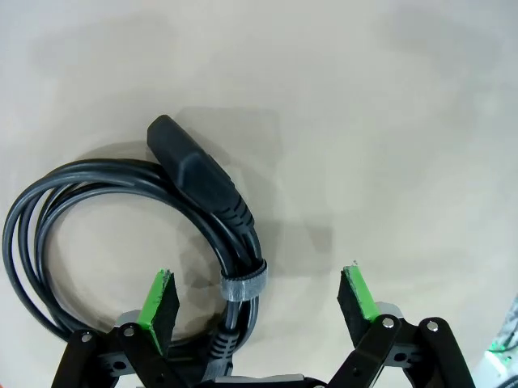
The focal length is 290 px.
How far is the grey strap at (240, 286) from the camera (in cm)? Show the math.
Actual size ~ 2.3 cm
Endpoints: (221, 293), (266, 277)
Apparent size = sqrt((266 - 221)**2 + (293 - 277)**2) = 48 px
Distance = focal length * actual size / apparent size = 290 * 2.3 / 48 = 13.9 cm
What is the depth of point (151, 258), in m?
0.151
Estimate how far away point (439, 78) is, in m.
0.126
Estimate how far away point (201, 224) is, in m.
0.127
